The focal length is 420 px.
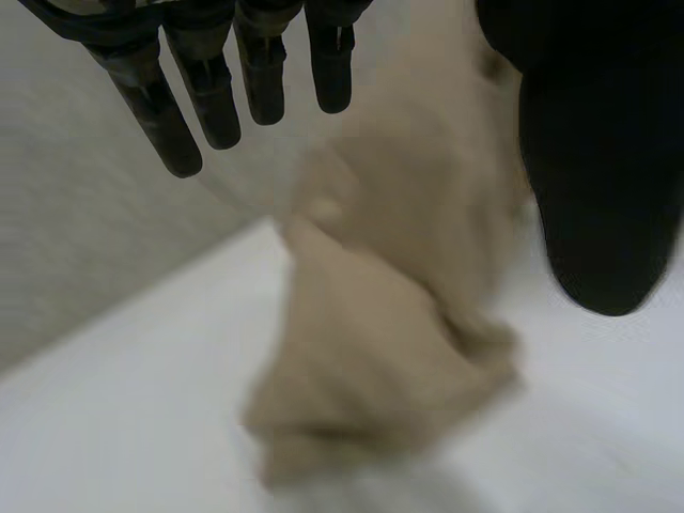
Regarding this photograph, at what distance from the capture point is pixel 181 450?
1.420 ft

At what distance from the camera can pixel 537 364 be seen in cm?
44.7

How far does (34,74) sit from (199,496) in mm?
599

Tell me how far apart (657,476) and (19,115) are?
0.85m

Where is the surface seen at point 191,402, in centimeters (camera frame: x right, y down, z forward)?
(-17.3, 16.4, 47.9)

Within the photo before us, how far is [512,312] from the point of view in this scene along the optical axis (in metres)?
0.51

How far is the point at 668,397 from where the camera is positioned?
397 millimetres

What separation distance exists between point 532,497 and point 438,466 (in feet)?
0.26

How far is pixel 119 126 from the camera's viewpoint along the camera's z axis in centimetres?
65.3

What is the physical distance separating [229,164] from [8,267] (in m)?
0.38

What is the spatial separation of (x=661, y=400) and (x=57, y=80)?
83.9 centimetres

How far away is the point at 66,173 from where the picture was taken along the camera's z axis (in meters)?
0.63

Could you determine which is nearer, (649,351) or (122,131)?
(649,351)

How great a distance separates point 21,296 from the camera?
63.9cm

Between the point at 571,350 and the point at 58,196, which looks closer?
the point at 571,350

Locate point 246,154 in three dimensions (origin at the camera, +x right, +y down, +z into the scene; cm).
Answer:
(-17.8, -19.5, 77.3)

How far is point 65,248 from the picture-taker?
2.147 feet

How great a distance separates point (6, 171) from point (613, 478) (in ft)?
2.66

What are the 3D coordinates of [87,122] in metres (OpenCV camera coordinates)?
(-0.387, -0.208, 0.628)

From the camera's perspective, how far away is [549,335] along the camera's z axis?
18.69 inches
